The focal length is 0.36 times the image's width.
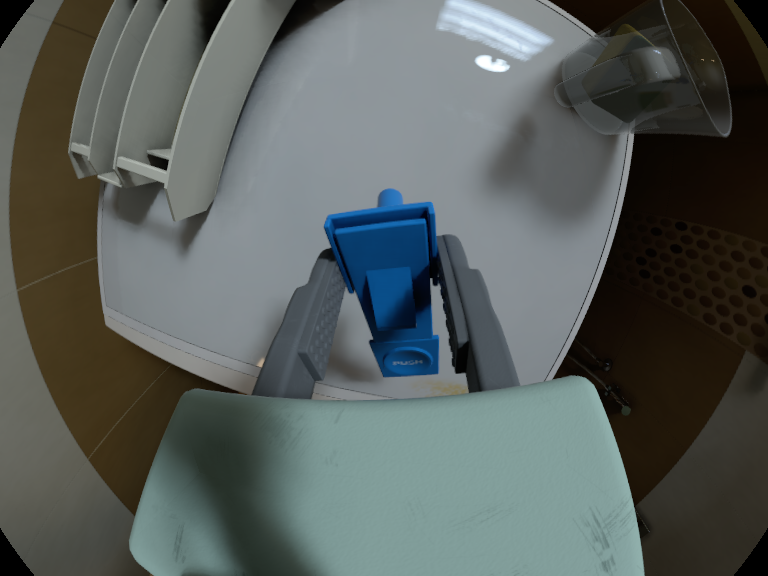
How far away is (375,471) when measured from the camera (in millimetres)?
32

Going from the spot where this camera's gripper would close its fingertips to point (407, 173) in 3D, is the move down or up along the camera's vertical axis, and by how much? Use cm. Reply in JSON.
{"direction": "up", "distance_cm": 7.0}

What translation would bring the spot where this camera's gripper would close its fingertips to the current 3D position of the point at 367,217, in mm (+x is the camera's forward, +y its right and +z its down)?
(-33, -9, -4)

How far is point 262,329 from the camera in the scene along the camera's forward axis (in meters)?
0.243

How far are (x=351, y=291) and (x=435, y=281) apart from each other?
0.125 ft

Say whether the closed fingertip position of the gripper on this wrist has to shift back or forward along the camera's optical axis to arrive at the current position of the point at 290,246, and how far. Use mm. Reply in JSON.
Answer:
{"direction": "forward", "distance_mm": 87}

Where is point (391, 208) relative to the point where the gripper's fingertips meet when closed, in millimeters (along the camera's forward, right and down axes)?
(-36, 0, -7)

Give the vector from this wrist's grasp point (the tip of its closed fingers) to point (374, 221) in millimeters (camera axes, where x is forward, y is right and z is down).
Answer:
(-32, -7, -3)

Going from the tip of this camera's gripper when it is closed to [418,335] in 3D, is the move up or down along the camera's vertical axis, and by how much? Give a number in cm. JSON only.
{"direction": "down", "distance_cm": 4.9}

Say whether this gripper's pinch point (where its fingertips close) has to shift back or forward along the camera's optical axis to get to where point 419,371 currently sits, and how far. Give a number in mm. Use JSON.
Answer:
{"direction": "forward", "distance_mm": 49}

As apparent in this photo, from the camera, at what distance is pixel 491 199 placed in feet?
0.704

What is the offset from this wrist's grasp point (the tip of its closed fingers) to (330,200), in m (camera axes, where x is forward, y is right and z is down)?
(0.077, -0.046, -0.048)

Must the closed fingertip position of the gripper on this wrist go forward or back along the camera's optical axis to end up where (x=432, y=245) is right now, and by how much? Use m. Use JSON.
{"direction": "back", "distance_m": 0.030}

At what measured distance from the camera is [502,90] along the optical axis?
18.2cm

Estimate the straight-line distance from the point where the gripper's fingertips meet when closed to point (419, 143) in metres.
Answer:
0.117

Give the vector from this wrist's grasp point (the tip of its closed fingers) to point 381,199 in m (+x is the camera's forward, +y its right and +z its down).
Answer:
(0.011, -0.005, -0.026)

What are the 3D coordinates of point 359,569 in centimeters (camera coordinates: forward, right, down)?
(2.1, -0.3, 3.5)

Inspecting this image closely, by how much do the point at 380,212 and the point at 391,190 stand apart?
5.7 cm

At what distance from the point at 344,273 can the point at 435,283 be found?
4.0 centimetres

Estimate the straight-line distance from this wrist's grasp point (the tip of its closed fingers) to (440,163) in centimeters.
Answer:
11.5
